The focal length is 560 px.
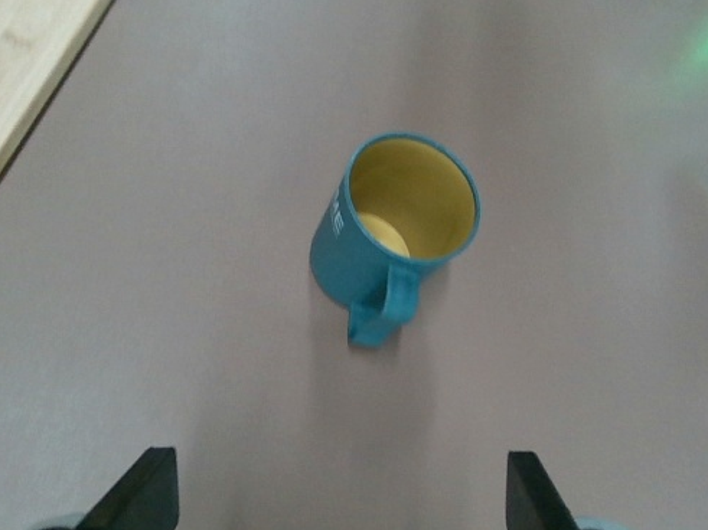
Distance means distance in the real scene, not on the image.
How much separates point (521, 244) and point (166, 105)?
28.3cm

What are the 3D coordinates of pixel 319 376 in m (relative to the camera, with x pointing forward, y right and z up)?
(0.349, -0.021, -0.069)

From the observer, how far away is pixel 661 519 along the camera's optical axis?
38.2 centimetres

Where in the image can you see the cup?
(397,239)

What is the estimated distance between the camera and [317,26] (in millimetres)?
462

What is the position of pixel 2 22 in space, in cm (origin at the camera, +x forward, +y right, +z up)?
(35.8, -22.3, 15.4)

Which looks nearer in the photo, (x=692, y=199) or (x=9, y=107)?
(x=9, y=107)

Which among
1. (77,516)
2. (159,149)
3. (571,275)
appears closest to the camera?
(77,516)

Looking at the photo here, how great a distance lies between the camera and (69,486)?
0.945ft

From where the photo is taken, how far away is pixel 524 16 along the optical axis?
0.556 meters

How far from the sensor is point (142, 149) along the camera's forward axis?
37.1 centimetres

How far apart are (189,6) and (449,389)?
0.345m

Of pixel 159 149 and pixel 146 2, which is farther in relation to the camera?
pixel 146 2

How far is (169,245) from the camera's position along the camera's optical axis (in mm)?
352

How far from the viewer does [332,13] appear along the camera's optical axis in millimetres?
473

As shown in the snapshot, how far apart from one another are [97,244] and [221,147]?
0.105 m

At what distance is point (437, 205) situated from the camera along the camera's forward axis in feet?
1.153

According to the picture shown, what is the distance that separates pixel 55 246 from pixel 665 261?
47.5 cm
